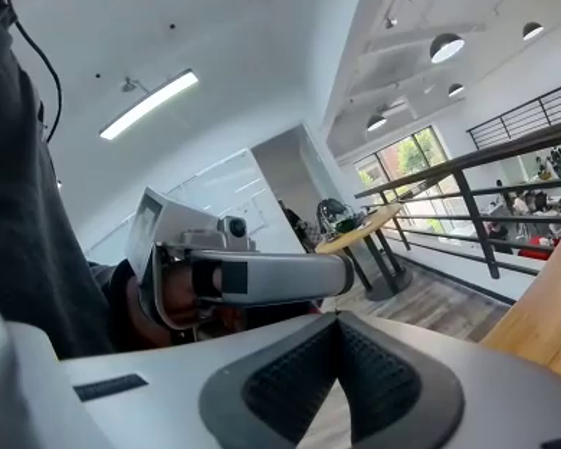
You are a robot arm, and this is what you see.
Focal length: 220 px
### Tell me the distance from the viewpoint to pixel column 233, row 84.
The camera is 10 feet from pixel column 233, row 84.

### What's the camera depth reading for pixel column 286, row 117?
It's roughly 10 feet from the lens.

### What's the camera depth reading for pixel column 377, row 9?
I'd estimate 3 feet.

